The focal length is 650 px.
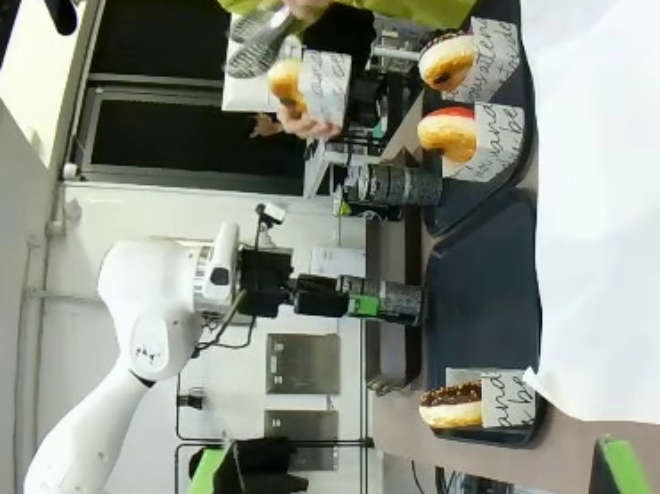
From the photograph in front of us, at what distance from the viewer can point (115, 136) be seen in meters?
4.282

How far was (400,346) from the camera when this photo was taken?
99.5cm

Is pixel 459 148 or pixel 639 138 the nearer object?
pixel 639 138

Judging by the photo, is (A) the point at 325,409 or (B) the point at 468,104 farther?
(A) the point at 325,409

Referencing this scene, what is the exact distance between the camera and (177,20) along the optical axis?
4333mm

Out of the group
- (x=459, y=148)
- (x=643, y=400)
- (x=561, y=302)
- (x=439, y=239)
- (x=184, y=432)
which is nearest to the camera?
(x=643, y=400)

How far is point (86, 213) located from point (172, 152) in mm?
708

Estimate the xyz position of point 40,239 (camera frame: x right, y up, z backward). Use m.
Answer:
(-1.855, 0.063, -3.891)

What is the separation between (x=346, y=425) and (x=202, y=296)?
3608 millimetres

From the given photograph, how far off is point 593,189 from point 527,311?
0.679 ft

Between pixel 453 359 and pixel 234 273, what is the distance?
300 mm

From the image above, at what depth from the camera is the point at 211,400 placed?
4094mm

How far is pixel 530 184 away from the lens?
0.636 metres

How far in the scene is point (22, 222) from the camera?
140.44 inches

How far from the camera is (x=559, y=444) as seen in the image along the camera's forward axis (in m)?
0.540

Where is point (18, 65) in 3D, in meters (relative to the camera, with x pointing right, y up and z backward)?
(-2.019, 1.181, -3.780)

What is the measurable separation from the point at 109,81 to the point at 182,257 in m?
3.951

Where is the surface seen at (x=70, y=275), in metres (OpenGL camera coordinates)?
(-1.720, -0.171, -4.080)

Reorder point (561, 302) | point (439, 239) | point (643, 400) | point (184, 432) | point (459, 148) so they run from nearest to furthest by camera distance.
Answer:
1. point (643, 400)
2. point (561, 302)
3. point (459, 148)
4. point (439, 239)
5. point (184, 432)

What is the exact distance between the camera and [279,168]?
4.391 metres

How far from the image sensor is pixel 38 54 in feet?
12.559

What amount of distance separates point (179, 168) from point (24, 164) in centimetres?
110.8

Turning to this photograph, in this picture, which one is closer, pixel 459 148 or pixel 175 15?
pixel 459 148
